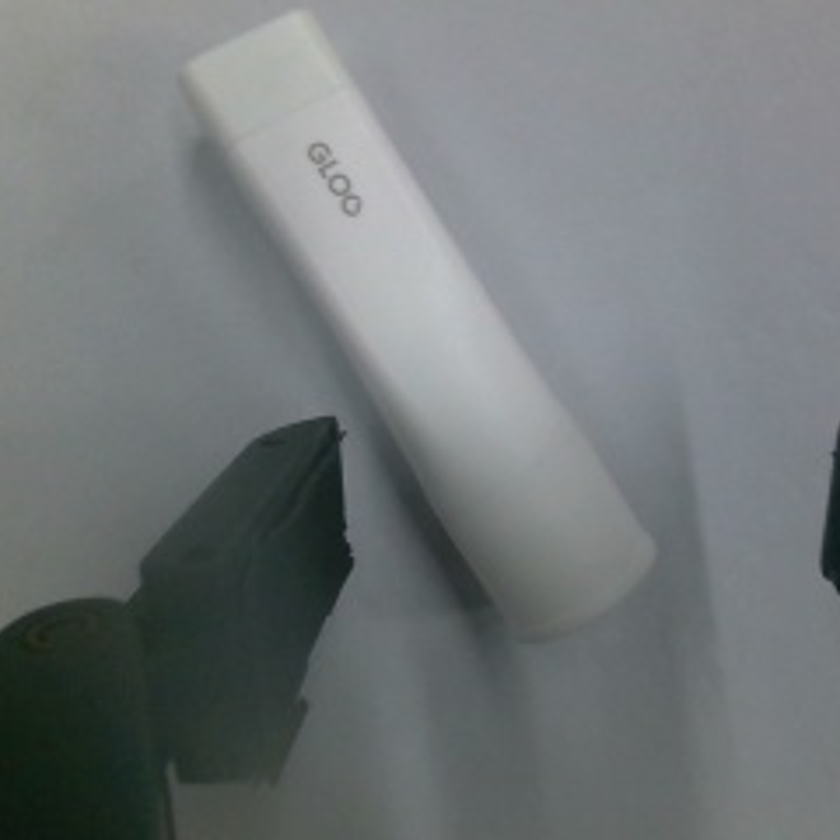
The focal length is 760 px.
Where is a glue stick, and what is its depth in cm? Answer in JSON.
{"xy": [414, 344], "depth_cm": 9.9}
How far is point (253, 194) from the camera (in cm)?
9.7
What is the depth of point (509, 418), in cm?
10.1
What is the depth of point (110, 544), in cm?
10.9
